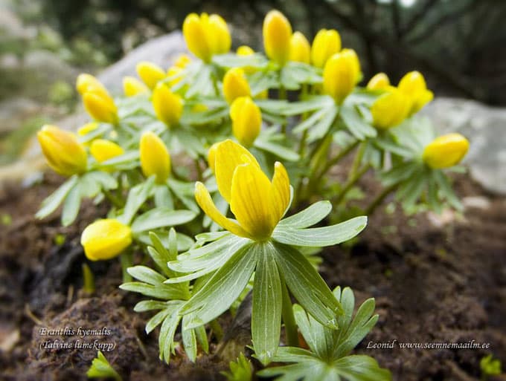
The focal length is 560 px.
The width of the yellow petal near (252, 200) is 1 cm.
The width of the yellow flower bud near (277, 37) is 1 cm.
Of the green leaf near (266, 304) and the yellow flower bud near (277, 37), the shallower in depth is the green leaf.
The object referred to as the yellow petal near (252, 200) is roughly 2 cm long.
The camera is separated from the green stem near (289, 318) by 15 cm.
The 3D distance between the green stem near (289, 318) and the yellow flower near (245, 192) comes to 4 cm.
